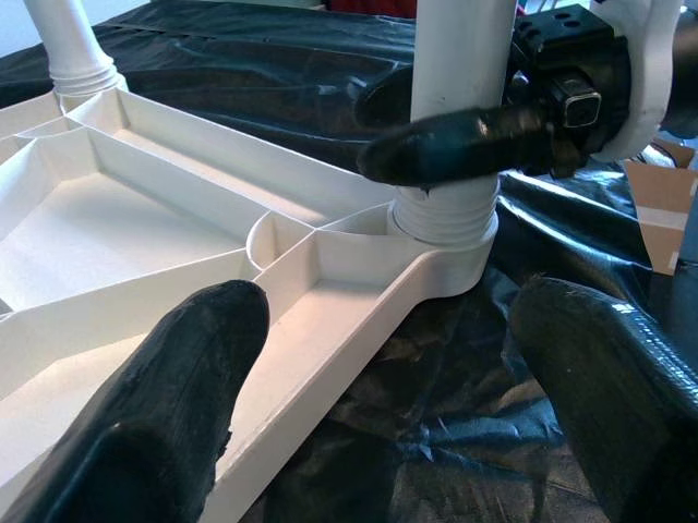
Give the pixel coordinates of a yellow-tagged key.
This image doesn't seem to have a yellow-tagged key in it.
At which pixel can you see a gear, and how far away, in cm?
I don't see the gear anywhere in the frame.
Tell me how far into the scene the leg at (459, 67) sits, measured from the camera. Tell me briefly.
The leg at (459, 67) lies at roughly 16.1 cm from the camera.
